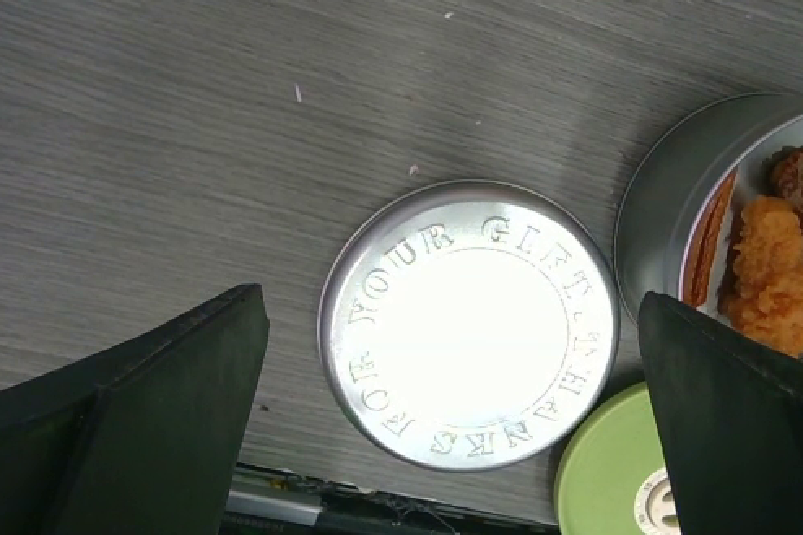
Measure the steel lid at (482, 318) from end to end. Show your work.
Actual size ≈ 12.9 cm
Endpoints: (334, 393), (601, 259)
Apparent size = √((601 - 334)² + (393 - 259)²) = 299 px
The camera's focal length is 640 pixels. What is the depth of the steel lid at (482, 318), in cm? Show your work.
Distance from the camera = focal length × actual size / apparent size = 640 × 12.9 / 299 = 27.6 cm
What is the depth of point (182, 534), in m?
0.10
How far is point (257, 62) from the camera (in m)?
0.25
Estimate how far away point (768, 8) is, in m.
0.28
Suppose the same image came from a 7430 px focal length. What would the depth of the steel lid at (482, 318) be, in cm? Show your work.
Distance from the camera = focal length × actual size / apparent size = 7430 × 12.9 / 299 = 320.6 cm
